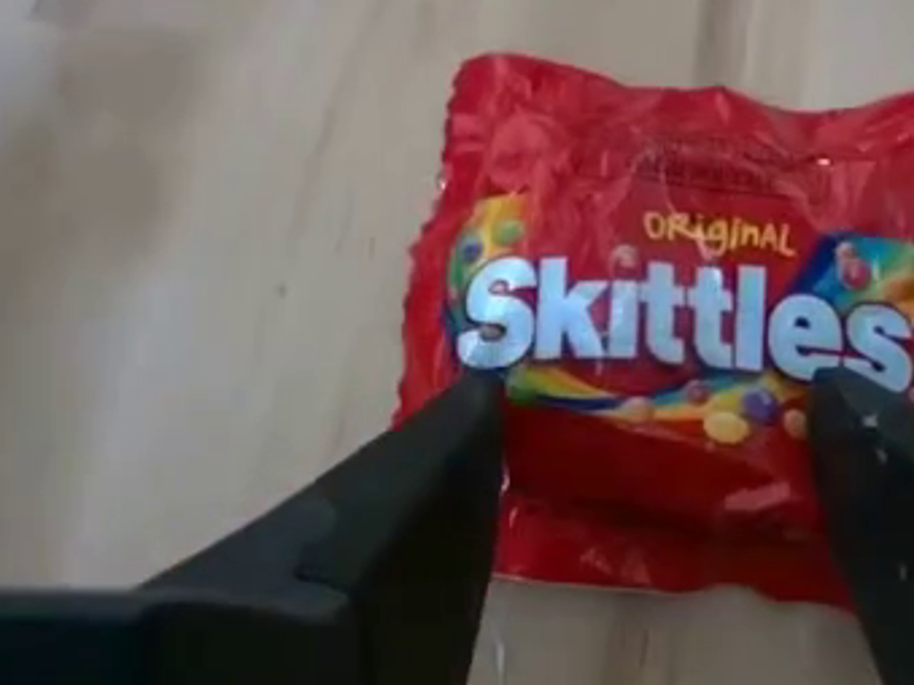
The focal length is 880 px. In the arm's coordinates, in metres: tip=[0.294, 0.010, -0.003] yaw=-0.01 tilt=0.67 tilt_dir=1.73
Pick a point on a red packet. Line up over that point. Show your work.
Red packet: at (723, 314)
Spot straight below the gripper: (662, 408)
Gap right in the picture ≈ 0.008 m
Gap up in the picture ≈ 0.011 m
Picture right, in the arm's axes = (cos(yaw), sin(yaw)) = (cos(-0.01), sin(-0.01)) = (1.000, -0.010)
Picture up, in the arm's axes = (-sin(yaw), cos(yaw)) = (0.010, 1.000)
Move = gap right × picture right + gap up × picture up = 0.008 × (1.000, -0.010) + 0.011 × (0.010, 1.000) = (0.008, 0.011) m
Target = tip + move = (0.294, 0.010) + (0.008, 0.011) = (0.302, 0.021) m
Distance to move = √(0.008² + 0.011²) = 0.014 m
Lined up before the move (within 0.02 m)? 0.014 < 0.02, so yes
